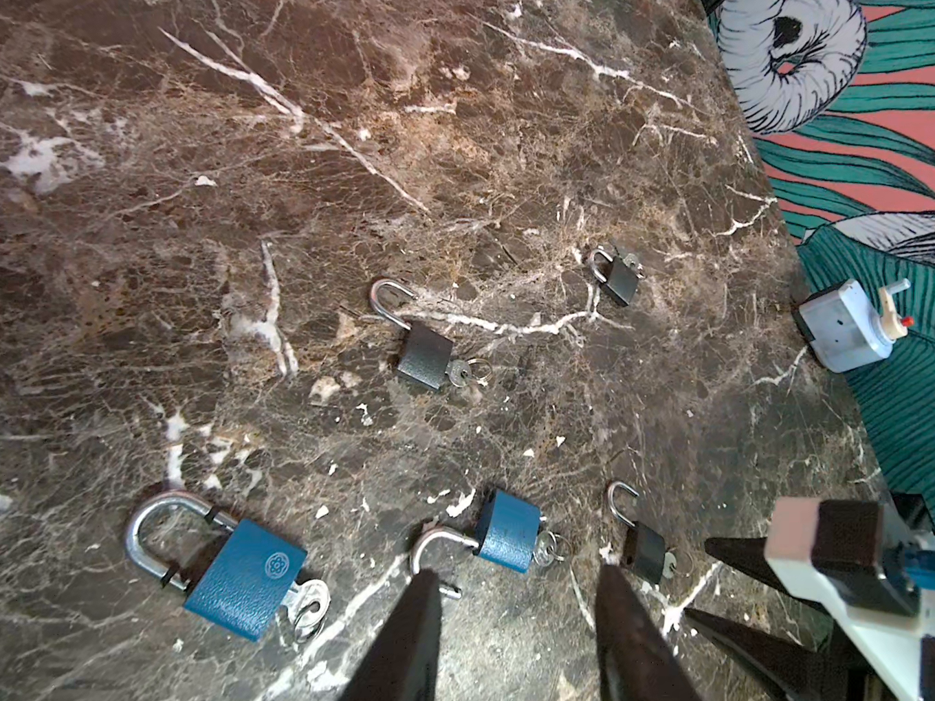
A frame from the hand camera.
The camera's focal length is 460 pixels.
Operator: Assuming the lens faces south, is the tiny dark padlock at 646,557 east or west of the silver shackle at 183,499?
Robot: West.
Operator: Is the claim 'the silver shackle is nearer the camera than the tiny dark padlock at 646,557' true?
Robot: Yes.
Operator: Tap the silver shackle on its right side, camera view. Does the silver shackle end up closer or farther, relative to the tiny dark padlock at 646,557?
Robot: Farther.
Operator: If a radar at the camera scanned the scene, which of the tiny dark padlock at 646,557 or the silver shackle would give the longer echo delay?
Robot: The tiny dark padlock.
